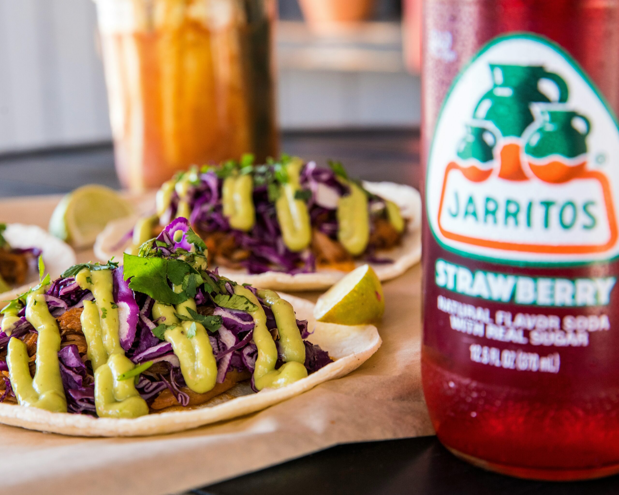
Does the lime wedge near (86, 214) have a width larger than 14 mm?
Yes

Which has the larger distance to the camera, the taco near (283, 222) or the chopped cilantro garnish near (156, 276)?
The taco is deeper.

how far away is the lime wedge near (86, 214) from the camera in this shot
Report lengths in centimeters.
Approximately 60.7 cm.

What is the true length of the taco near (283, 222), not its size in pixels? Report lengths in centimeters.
Estimated 14.7 cm.

